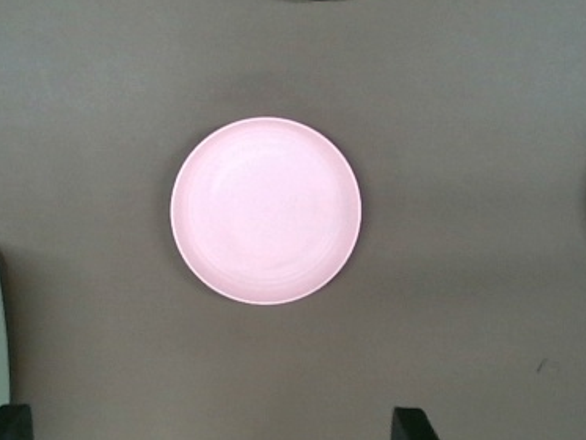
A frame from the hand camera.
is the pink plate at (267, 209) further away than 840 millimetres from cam No.
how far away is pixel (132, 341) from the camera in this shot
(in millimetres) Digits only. 674
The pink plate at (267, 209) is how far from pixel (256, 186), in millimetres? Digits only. 28
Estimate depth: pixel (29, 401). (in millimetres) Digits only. 678
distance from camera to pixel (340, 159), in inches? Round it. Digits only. 25
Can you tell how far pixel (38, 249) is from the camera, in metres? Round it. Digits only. 0.65
